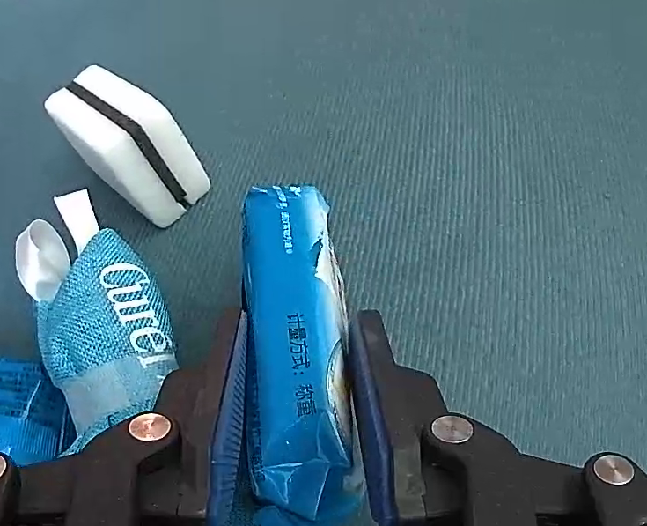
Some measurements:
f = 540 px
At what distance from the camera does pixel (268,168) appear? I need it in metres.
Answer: 0.205 m
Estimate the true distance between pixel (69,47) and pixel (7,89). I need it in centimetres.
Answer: 4.8 cm
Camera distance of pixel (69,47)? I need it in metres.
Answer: 0.292 m
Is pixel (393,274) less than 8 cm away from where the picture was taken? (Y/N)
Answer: N
